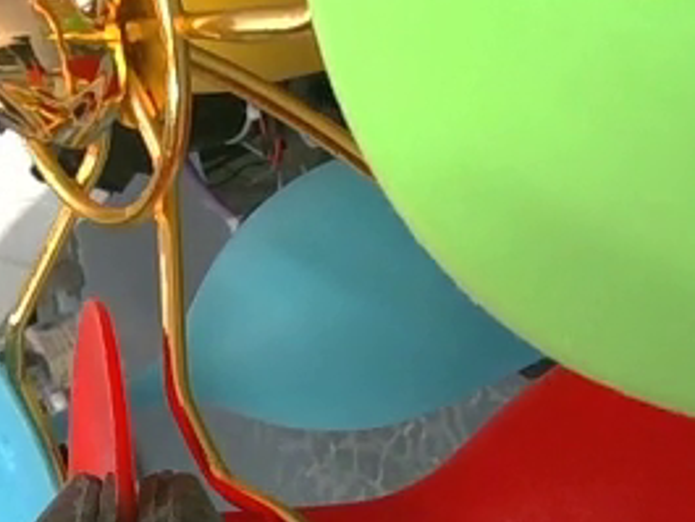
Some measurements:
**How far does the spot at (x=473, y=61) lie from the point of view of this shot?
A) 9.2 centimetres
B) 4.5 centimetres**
A)

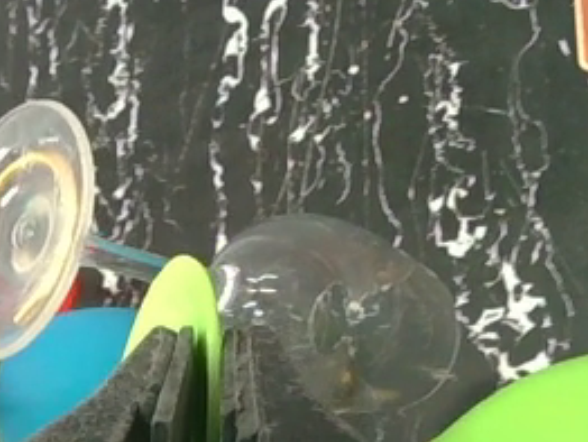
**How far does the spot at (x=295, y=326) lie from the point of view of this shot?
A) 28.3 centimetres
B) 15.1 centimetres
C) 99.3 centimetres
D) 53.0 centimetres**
A)

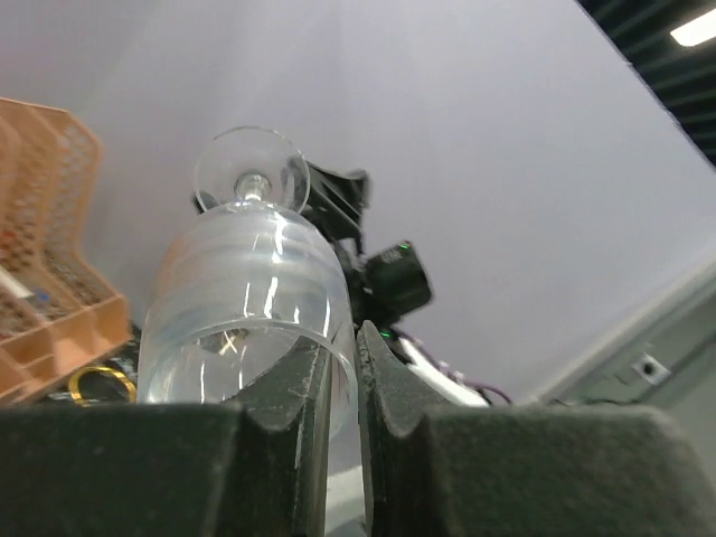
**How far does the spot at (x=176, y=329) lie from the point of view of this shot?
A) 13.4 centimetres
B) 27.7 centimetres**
A)

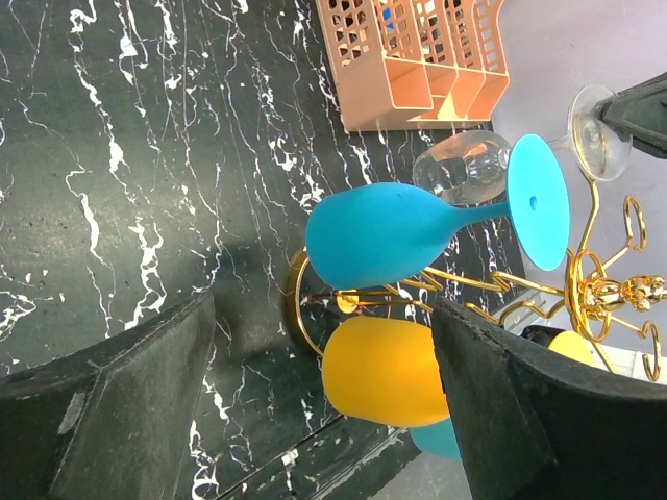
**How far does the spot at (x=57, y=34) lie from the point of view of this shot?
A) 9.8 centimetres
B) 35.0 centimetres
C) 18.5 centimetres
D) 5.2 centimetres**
B)

